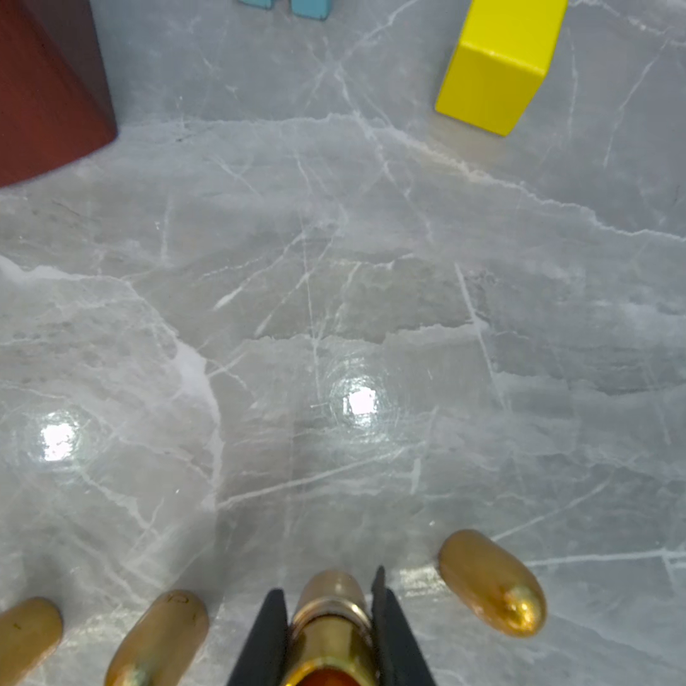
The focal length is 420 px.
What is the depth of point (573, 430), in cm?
14.8
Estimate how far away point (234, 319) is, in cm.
14.9
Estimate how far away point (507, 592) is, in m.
0.107
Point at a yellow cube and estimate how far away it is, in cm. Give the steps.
Location: (510, 29)
Edge pixels: (459, 41), (546, 72)
Apparent size = sqrt((546 - 459)^2 + (72 - 41)^2) = 92 px
Real size ≈ 2.9 cm
Distance from the camera = focal length * real size / apparent size = 420 * 2.9 / 92 = 13.2 cm
